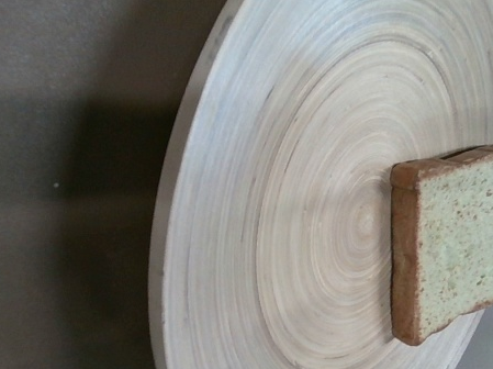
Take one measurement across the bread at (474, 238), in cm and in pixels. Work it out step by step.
Actual size ≈ 11.0 cm
Endpoints: (474, 150), (475, 310)
Apparent size = √((475 − 474)² + (310 − 150)²) = 160 px
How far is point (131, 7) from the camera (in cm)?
13.9
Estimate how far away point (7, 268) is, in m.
0.13
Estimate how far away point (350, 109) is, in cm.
20.4
